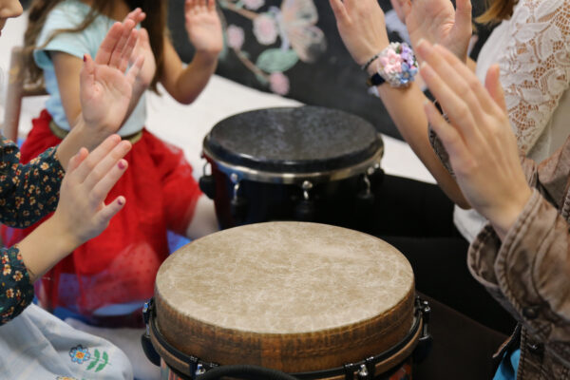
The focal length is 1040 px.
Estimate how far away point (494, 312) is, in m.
1.45
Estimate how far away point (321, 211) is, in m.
1.54
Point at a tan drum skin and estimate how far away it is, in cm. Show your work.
Position in the image: (284, 296)
Edge pixels: (155, 300), (413, 294)
Size in pixels = √((413 − 155)² + (300 − 294)²) = 258 px
Real size ≈ 28.7 cm
Distance = focal length × real size / size in pixels = 1040 × 28.7 / 258 = 115.7 cm
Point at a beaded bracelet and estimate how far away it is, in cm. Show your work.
Position in the image: (395, 65)
Edge pixels: (368, 65), (417, 62)
Size in pixels = √((417 − 368)² + (65 − 62)²) = 49 px
Real size ≈ 6.8 cm
Distance = focal length × real size / size in pixels = 1040 × 6.8 / 49 = 144.3 cm
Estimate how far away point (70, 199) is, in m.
1.23
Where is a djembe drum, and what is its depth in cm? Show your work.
Position in the image: (294, 167)
Edge pixels: (204, 167), (379, 167)
Size in pixels = 379 − 204 = 175 px
Real size ≈ 26.1 cm
Distance = focal length × real size / size in pixels = 1040 × 26.1 / 175 = 155.1 cm
